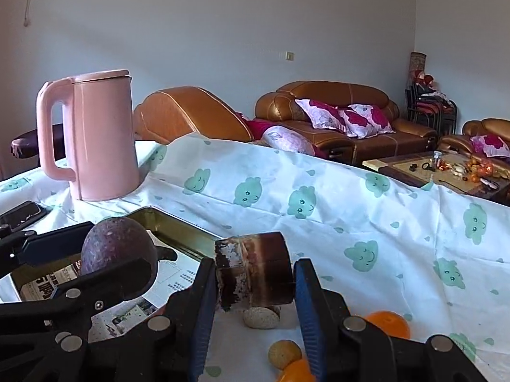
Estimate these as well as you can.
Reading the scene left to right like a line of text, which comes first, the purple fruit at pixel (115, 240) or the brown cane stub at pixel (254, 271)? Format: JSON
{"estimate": "the purple fruit"}
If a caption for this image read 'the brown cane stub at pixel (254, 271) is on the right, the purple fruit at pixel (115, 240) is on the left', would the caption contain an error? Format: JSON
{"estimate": "no"}
